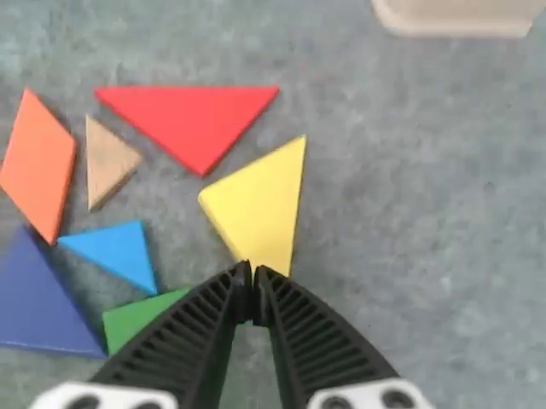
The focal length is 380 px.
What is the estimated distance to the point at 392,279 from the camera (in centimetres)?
19.8

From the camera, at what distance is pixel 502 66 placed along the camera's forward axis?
274 millimetres

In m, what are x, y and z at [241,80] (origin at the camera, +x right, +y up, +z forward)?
(-0.022, 0.068, 0.212)

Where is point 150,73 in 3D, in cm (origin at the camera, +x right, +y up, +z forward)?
(-6.7, 6.8, 19.9)

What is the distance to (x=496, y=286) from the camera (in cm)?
21.3

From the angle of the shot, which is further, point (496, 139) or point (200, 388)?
point (496, 139)

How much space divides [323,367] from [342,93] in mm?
178

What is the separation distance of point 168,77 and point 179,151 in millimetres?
46

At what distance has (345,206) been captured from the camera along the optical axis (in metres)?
0.204

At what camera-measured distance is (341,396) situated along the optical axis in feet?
0.237

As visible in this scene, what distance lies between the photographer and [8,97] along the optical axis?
0.579ft

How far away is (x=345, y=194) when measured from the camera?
206mm

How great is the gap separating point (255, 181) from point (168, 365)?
0.112 m

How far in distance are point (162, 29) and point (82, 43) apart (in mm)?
41

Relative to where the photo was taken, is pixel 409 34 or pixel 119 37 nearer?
pixel 119 37

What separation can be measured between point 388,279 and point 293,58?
0.136 meters

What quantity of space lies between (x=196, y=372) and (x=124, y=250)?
94 millimetres

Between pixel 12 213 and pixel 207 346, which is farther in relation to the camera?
pixel 12 213

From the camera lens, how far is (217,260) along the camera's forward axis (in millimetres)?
177

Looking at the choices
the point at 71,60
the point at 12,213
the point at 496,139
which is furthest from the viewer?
the point at 496,139

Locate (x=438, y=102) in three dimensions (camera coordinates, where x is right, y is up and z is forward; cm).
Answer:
(10.0, 6.5, 24.6)

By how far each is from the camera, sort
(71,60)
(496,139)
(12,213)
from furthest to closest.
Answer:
(496,139)
(71,60)
(12,213)

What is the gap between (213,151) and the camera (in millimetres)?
186
